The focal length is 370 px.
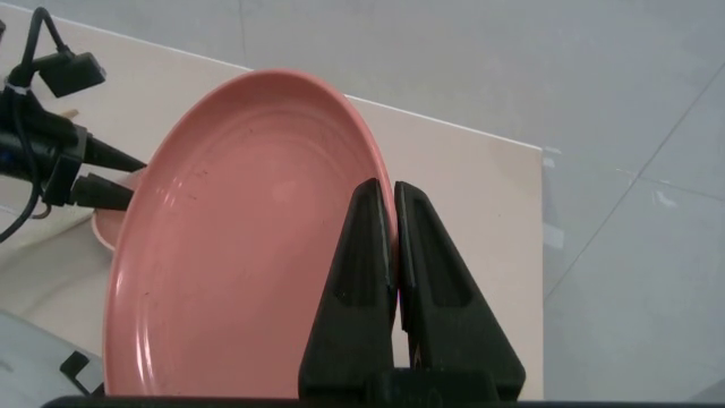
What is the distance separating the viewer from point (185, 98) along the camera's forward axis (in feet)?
2.351

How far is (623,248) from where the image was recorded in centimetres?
71.8

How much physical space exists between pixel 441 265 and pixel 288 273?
0.080 m

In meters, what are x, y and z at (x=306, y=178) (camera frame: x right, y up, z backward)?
(-0.022, 0.010, -0.158)

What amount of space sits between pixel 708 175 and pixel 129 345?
790 millimetres

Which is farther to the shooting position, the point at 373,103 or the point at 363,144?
the point at 373,103

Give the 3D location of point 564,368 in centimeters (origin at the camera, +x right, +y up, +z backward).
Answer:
(56.8, -46.5, -100.6)

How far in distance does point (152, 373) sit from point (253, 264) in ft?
0.225

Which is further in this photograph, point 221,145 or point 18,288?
point 18,288

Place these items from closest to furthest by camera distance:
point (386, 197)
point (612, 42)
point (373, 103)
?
point (386, 197), point (612, 42), point (373, 103)

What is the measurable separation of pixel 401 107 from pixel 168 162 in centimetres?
57.5

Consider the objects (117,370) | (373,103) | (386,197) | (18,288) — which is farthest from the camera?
(373,103)

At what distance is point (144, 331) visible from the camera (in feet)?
0.581

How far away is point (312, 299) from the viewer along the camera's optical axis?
0.460ft

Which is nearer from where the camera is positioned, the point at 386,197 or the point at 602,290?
the point at 386,197

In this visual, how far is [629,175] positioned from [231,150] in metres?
0.689

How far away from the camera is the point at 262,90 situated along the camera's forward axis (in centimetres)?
16.6

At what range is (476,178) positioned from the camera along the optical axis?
0.621m

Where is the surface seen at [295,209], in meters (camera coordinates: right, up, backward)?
(-0.027, -0.003, -0.158)

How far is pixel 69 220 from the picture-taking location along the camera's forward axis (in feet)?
1.451

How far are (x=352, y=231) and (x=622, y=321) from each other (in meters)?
0.986

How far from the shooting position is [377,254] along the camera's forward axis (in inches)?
3.55

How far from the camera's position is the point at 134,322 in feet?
0.587
